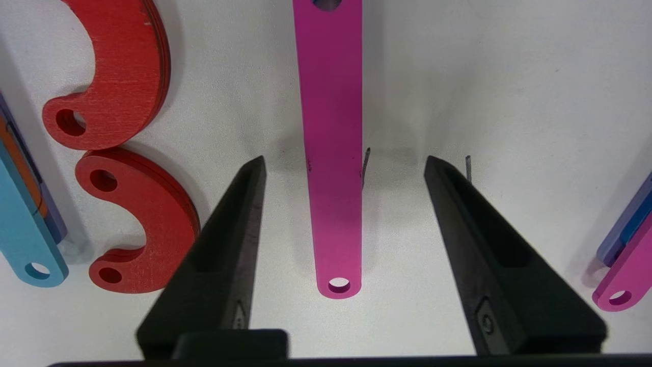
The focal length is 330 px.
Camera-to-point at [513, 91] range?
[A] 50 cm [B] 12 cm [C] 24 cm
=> B
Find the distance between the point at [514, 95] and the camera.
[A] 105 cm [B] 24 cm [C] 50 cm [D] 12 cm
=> D
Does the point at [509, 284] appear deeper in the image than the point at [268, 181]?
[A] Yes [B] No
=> B
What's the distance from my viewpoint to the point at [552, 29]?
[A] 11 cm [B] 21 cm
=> A
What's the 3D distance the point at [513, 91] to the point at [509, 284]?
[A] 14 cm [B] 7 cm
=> B
